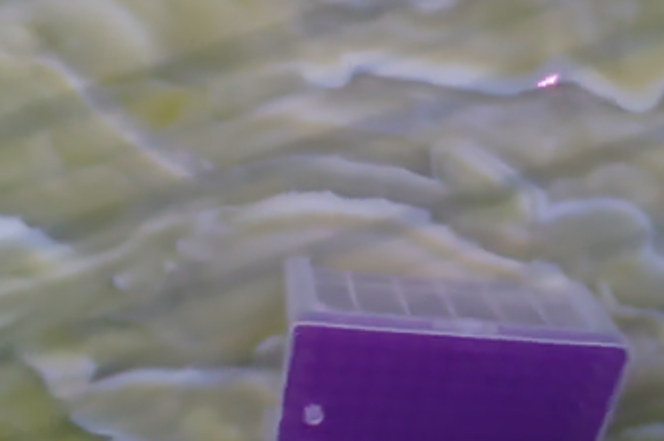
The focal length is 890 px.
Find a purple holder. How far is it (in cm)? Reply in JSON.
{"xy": [464, 398], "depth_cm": 31.3}
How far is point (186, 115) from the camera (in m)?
0.293
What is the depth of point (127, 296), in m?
0.324
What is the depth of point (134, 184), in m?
0.303
